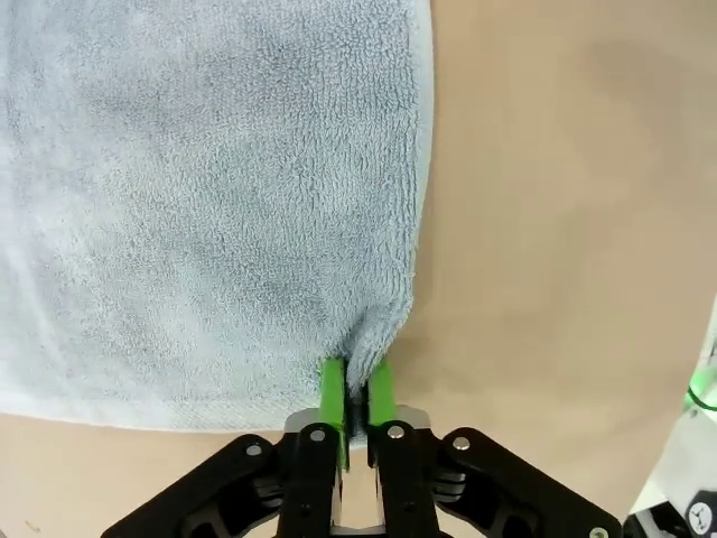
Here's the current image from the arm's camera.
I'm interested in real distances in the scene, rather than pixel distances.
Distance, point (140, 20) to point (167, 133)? 4.1 cm.
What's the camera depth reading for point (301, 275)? 13.8 cm.
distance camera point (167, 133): 11.8 cm.
